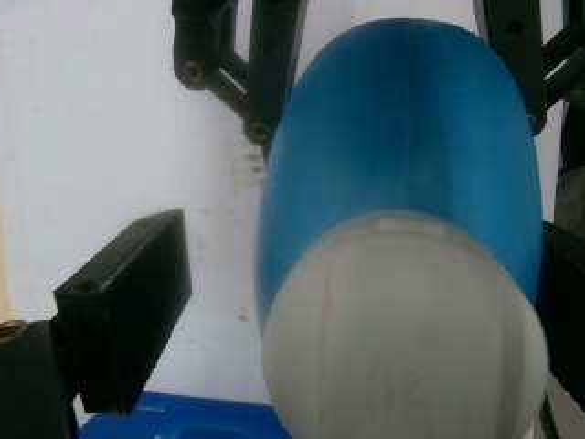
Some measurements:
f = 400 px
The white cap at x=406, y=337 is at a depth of 3.5 cm.
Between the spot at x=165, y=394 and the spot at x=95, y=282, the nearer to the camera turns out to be the spot at x=95, y=282.
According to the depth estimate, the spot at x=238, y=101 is 9.4 cm from the camera.
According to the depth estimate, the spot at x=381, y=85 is 6.4 cm from the camera.
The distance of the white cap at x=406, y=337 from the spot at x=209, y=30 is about 7.2 cm.
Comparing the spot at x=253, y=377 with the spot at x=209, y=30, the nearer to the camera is the spot at x=209, y=30.
